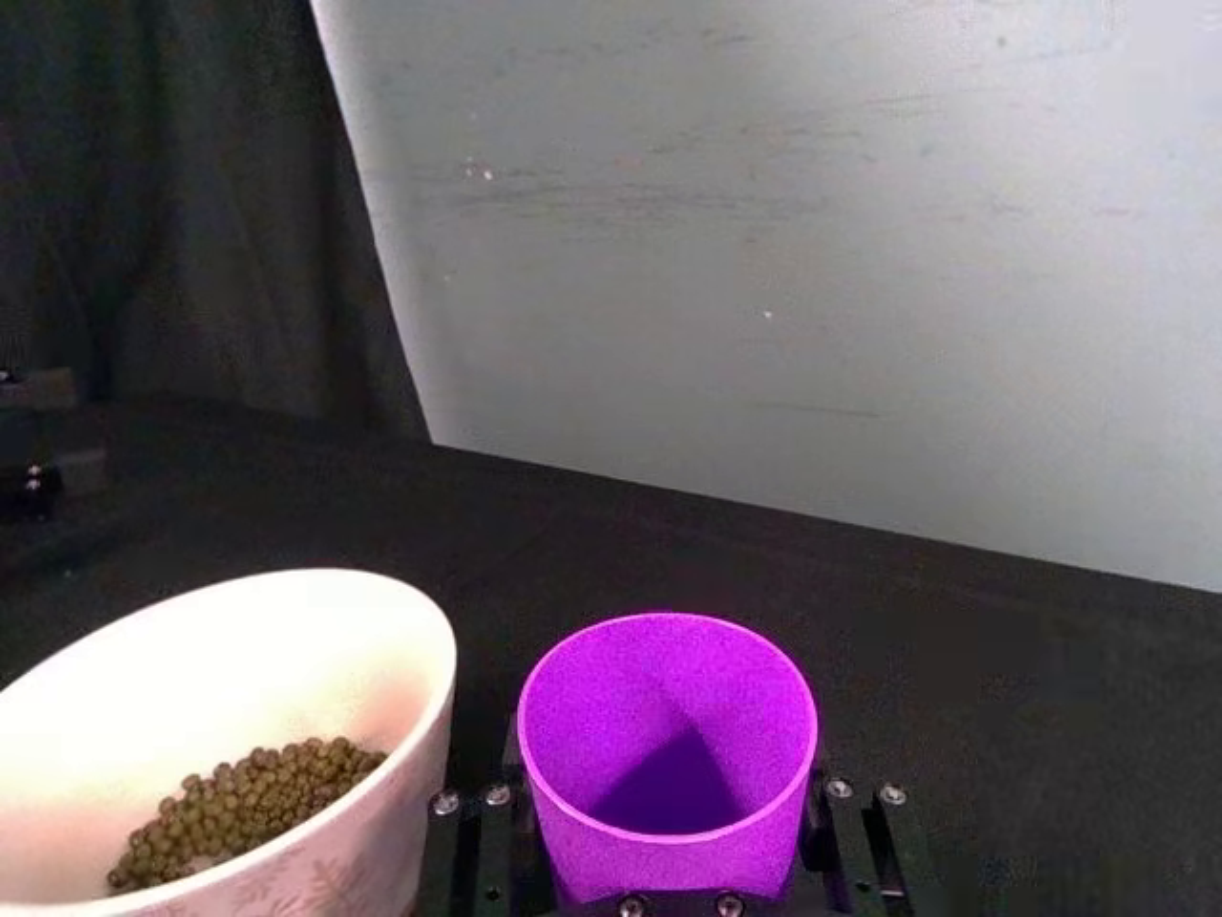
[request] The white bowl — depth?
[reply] ~232 mm
